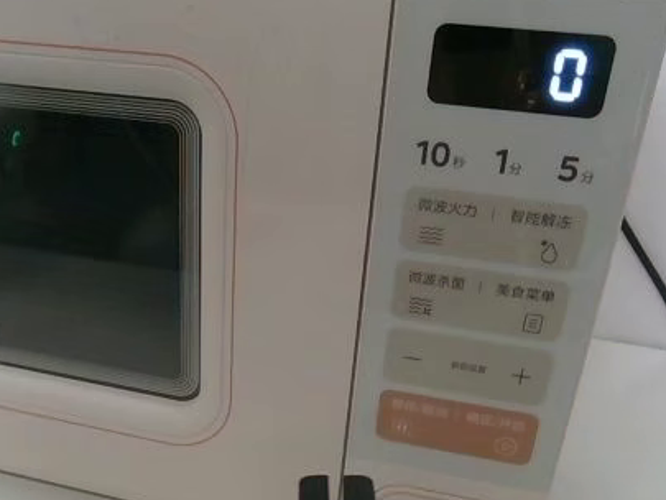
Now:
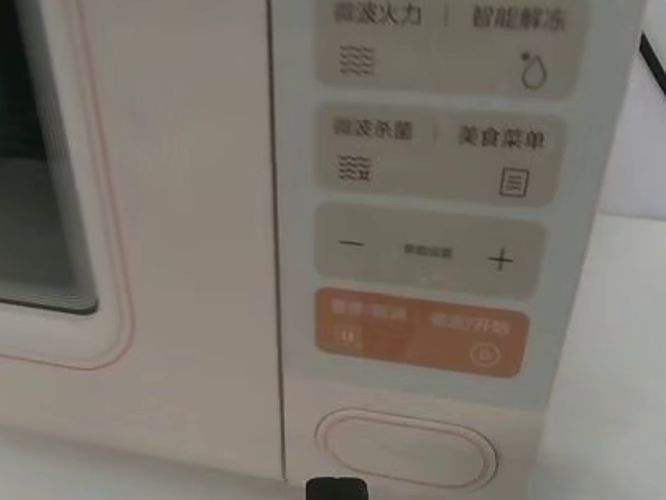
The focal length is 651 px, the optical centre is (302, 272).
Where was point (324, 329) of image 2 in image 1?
[384, 421]
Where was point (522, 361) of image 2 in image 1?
[532, 452]
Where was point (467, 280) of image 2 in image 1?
[495, 389]
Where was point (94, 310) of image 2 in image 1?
[194, 396]
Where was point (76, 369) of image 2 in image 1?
[170, 445]
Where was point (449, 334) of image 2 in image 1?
[479, 429]
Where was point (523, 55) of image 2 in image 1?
[543, 241]
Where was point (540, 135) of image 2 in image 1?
[551, 293]
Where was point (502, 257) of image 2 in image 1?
[522, 374]
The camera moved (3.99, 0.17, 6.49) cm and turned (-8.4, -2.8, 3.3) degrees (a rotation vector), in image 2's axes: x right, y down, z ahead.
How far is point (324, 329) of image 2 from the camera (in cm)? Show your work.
Match in image 1: (384, 421)
Lens distortion: small
With the camera's turn undone = (384, 421) rotated by (8.4, 2.8, -3.3) degrees = (420, 318)
Parallax in x = 420 - 324 = 96 px
Pixels from centre = 420 - 302 = 118 px
Depth = (focal length × move right - pixels from centre × move ahead) / parallax = (651 × 3.99 - 118 × 6.49) / 96 = (2597.49 - 765.82) / 96 = 1831.67 / 96 = 19.1 cm
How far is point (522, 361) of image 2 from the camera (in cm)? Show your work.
Match in image 1: (532, 452)
Lens distortion: small
With the camera's turn undone = (532, 452) rotated by (8.4, 2.8, -3.3) degrees = (569, 341)
Parallax in x = 569 - 522 = 47 px
Pixels from centre = 569 - 302 = 267 px
Depth = (focal length × move right - pixels from centre × move ahead) / parallax = (651 × 3.99 - 267 × 6.49) / 47 = (2597.49 - 1732.83) / 47 = 864.66 / 47 = 18.4 cm
